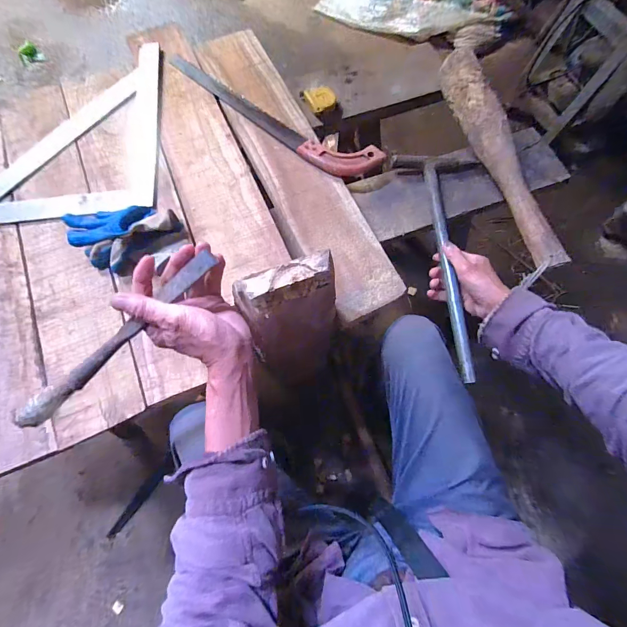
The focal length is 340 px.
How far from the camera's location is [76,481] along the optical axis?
982mm

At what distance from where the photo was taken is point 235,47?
706 millimetres

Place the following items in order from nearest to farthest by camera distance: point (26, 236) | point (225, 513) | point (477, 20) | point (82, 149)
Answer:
point (225, 513), point (26, 236), point (82, 149), point (477, 20)

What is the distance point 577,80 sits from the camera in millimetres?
1149

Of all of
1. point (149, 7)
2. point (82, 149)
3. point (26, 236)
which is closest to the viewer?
point (26, 236)

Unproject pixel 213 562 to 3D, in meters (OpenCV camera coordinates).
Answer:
(-0.088, 0.219, 0.299)

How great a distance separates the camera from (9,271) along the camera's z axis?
53.8 centimetres

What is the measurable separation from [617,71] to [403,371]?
3.876 ft

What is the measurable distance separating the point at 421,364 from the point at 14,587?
4.102ft

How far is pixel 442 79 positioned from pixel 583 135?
75.6 cm

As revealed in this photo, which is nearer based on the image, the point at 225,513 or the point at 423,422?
the point at 225,513

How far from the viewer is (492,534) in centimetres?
44.5

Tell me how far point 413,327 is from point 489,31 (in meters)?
1.61

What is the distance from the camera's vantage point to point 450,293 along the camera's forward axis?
0.55 metres

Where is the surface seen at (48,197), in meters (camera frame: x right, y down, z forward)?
(-0.460, -0.202, 0.576)

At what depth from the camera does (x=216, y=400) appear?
1.099 feet

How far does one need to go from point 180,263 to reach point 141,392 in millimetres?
240

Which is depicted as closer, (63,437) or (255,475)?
(255,475)

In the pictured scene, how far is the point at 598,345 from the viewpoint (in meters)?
0.40

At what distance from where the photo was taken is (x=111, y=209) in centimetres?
57.2

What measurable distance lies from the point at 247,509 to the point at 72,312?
1.348 ft

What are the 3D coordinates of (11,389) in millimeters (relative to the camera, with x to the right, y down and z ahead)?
(-434, 108, 481)

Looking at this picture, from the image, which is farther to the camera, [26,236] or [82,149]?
[82,149]
